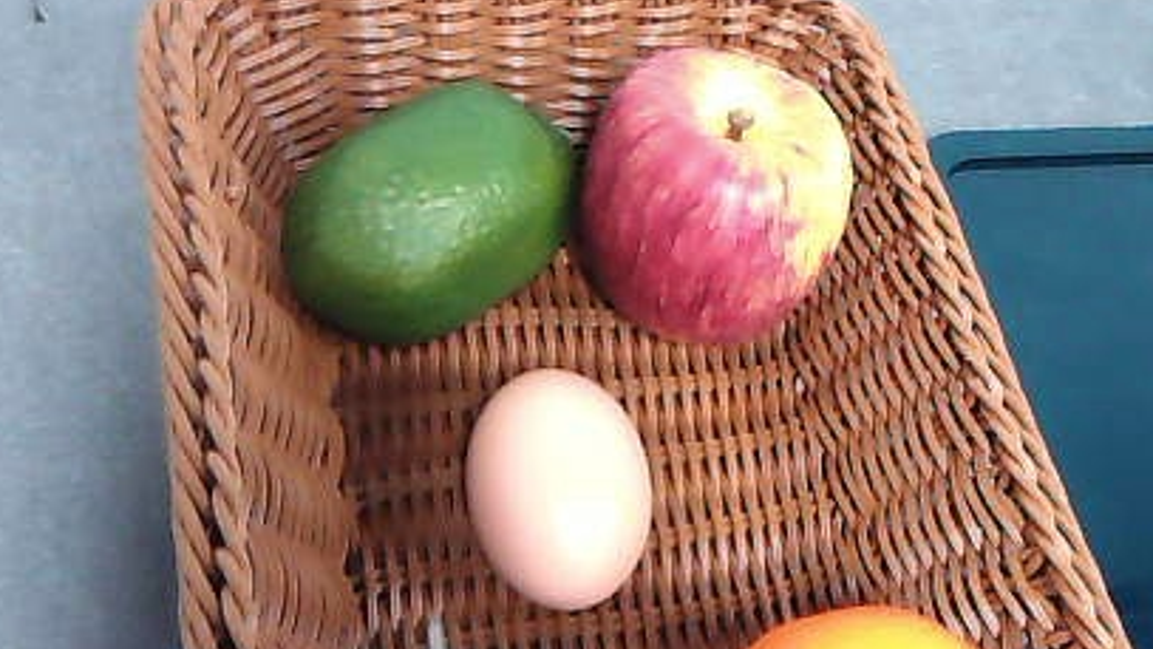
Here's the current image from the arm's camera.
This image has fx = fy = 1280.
grip width for the pale egg - 1.7 inches
farther of the wicker basket and the pale egg - the pale egg
line length the wicker basket near (x=253, y=559) to the pale egg near (x=559, y=488) - 2.7 inches
